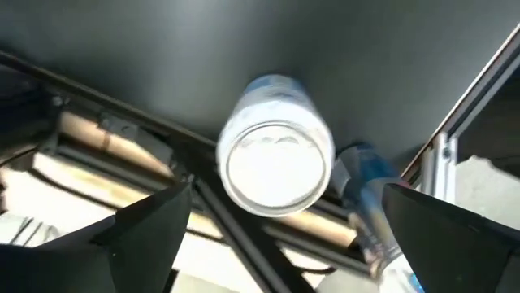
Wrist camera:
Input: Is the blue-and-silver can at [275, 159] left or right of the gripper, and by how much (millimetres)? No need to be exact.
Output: Left: 3 mm.
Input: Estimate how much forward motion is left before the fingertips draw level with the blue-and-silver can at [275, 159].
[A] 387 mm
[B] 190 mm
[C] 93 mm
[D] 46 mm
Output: D
